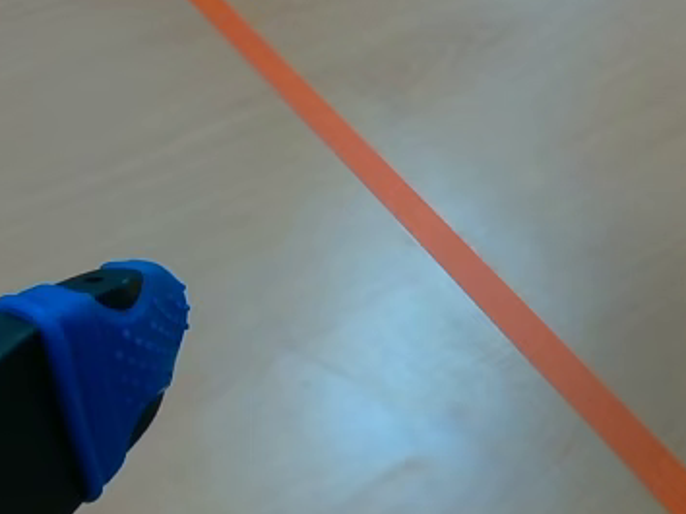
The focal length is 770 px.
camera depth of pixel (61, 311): 4 in.
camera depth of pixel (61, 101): 19 in.
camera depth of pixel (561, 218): 16 in.
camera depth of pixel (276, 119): 18 in.
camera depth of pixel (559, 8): 21 in.
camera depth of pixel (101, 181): 17 in.
